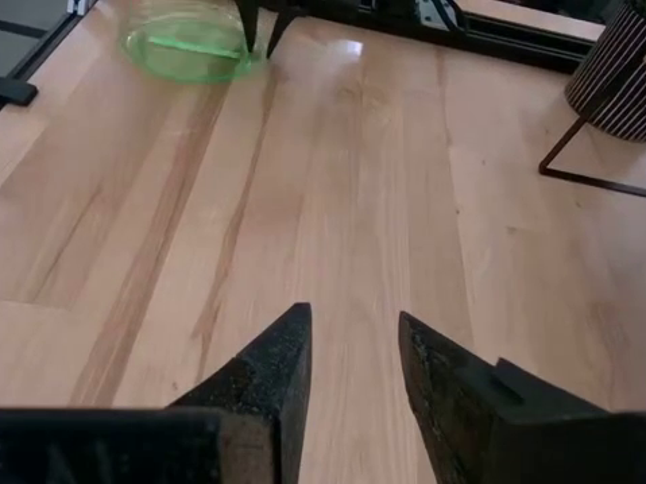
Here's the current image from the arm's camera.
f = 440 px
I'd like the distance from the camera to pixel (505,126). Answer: 49.8 cm
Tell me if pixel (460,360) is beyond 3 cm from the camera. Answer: yes
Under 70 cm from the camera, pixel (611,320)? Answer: yes
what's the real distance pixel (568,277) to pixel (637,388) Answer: 9.7 cm
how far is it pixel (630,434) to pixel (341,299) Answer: 28.8 cm
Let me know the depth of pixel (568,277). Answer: 38.0 cm
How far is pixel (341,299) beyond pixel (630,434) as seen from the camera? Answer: 28.6 cm
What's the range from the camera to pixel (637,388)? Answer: 32.6 cm
